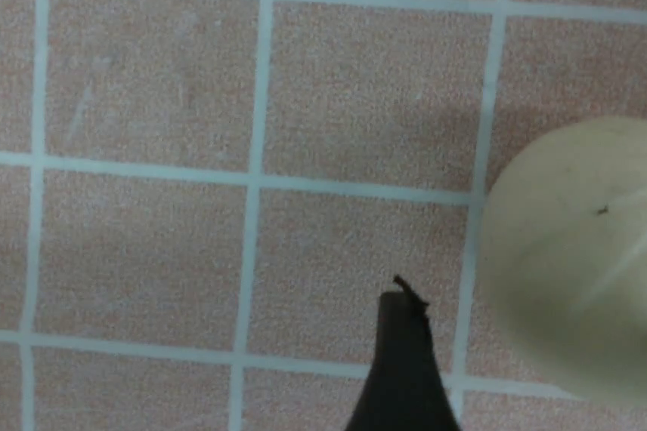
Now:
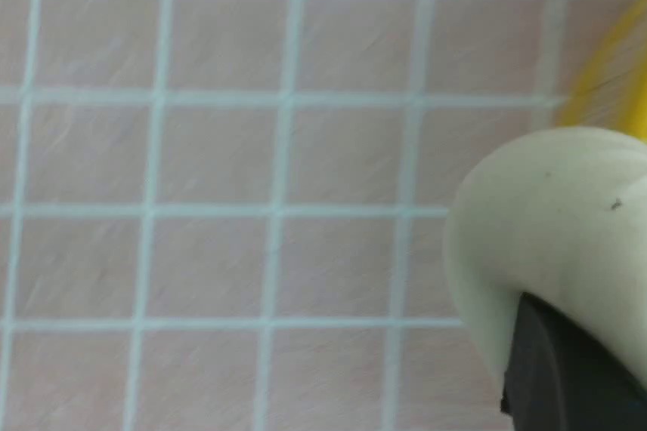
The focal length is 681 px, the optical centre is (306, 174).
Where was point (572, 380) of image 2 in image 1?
on the gripper
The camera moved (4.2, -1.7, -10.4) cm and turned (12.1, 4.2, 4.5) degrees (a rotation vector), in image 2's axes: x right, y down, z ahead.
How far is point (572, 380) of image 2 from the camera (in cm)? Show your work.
Same point in image 1: it moves with the camera, so can't triangulate
Depth by eye ≈ 8.9 cm
